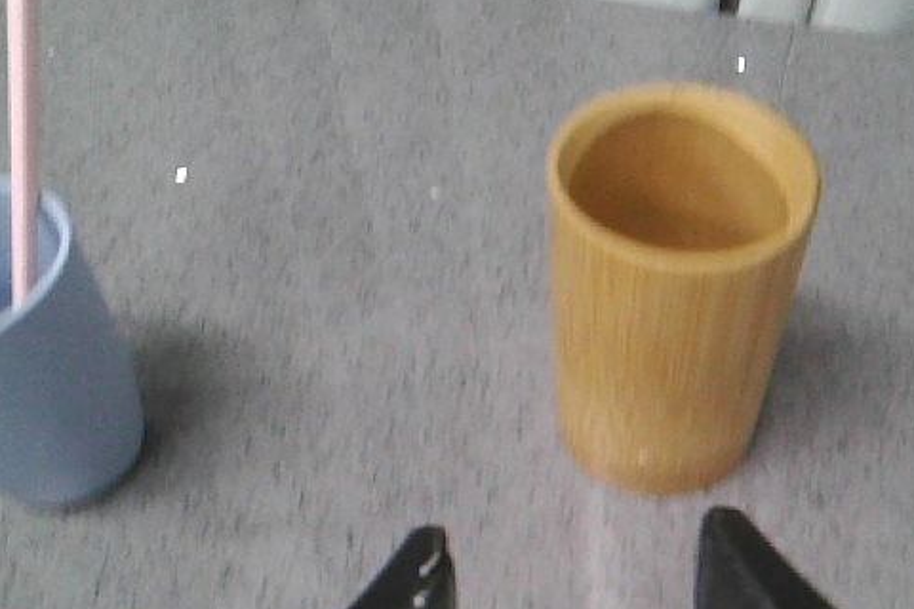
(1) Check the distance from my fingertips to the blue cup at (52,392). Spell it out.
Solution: Nine inches
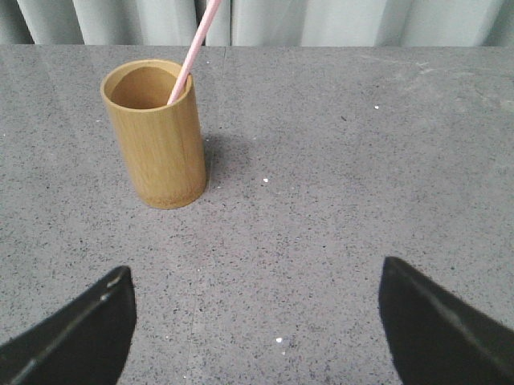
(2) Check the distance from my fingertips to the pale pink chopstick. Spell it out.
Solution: Eleven inches
